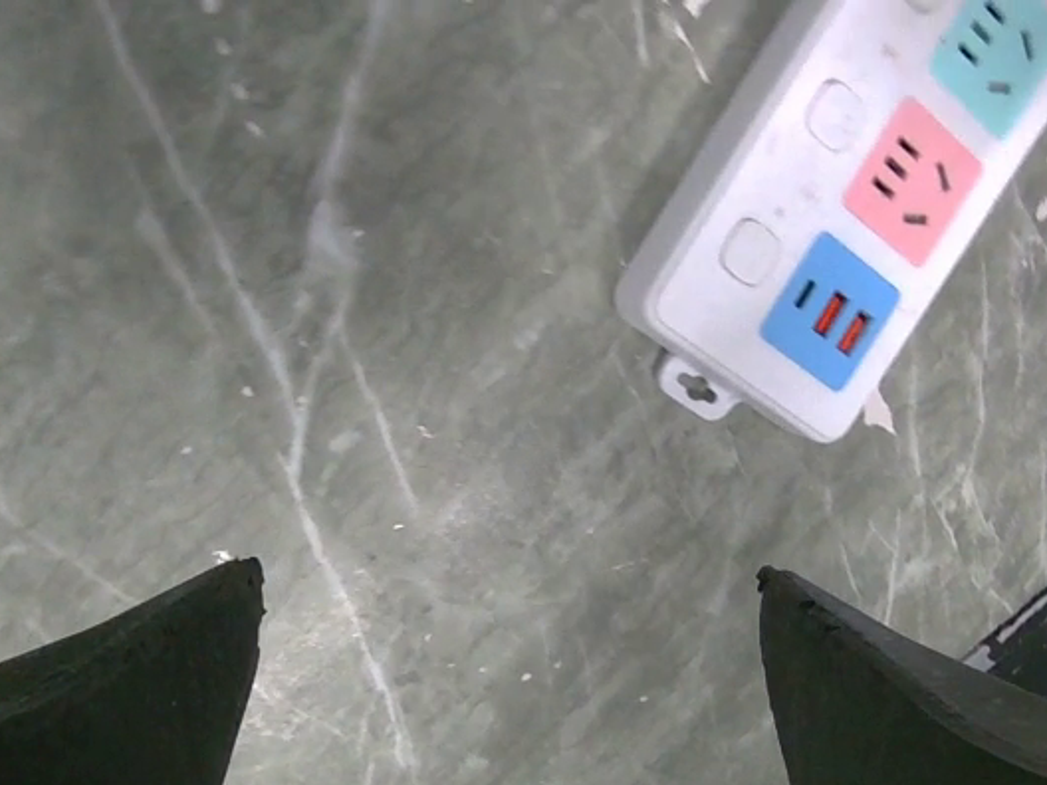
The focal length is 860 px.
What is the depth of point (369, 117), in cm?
22.2
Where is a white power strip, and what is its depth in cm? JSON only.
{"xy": [899, 98], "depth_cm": 22.8}
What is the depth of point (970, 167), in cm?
24.0
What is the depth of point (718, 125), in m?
0.241
